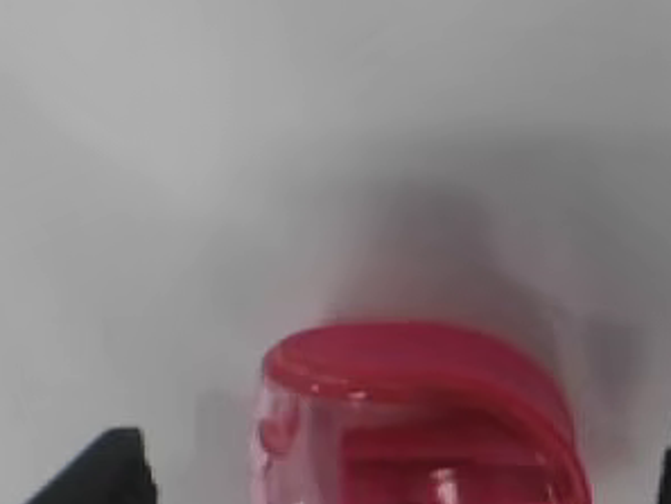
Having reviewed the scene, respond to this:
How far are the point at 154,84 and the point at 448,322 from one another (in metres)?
0.047

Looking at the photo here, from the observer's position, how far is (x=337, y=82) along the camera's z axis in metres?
0.134

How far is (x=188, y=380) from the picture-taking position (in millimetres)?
148

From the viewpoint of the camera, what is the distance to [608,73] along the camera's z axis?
0.130m

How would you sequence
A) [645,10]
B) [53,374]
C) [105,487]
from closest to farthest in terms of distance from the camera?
[105,487]
[645,10]
[53,374]

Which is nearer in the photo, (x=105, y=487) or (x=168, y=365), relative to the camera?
(x=105, y=487)

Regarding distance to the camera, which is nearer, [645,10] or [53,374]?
[645,10]

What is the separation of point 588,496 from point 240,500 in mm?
49

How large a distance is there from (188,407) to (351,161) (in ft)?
0.132

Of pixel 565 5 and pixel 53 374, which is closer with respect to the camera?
pixel 565 5

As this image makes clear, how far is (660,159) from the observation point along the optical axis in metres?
0.133

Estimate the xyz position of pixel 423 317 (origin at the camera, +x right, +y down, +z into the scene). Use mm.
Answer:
(11, 8, 142)

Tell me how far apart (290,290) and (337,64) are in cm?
3.0

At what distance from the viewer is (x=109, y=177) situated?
0.141 metres

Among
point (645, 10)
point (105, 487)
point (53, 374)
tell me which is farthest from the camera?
point (53, 374)

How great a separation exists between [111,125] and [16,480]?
5.2 centimetres

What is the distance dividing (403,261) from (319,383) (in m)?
0.021

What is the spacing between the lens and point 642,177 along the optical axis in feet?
0.438

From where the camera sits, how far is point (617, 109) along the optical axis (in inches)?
5.17

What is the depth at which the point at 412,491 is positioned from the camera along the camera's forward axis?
0.130 m

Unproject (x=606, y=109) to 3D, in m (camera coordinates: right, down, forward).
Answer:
(0.033, -0.017, 0.132)

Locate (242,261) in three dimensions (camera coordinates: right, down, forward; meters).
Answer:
(-0.012, 0.001, 0.142)

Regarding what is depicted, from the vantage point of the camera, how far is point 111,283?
0.145 m
